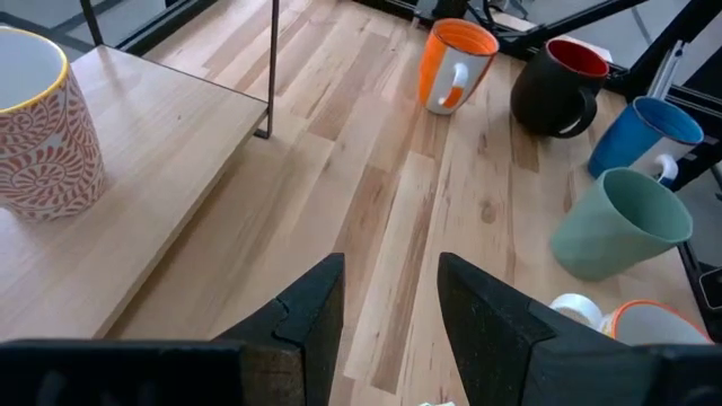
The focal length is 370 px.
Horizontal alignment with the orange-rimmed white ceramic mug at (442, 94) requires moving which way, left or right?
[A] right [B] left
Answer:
[A] right
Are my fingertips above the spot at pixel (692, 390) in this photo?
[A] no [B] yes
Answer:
[B] yes
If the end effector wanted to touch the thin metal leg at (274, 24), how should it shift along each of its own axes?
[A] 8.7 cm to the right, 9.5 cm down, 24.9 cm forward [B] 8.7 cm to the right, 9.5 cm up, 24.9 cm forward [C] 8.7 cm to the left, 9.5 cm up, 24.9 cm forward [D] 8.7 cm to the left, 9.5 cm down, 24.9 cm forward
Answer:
[C] 8.7 cm to the left, 9.5 cm up, 24.9 cm forward
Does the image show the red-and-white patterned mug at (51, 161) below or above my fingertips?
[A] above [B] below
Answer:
[A] above
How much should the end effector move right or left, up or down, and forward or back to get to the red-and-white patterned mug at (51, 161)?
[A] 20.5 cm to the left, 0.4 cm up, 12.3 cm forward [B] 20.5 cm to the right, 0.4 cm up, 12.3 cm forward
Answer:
[A] 20.5 cm to the left, 0.4 cm up, 12.3 cm forward
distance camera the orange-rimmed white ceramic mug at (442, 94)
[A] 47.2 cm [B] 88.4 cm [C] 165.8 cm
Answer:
[A] 47.2 cm
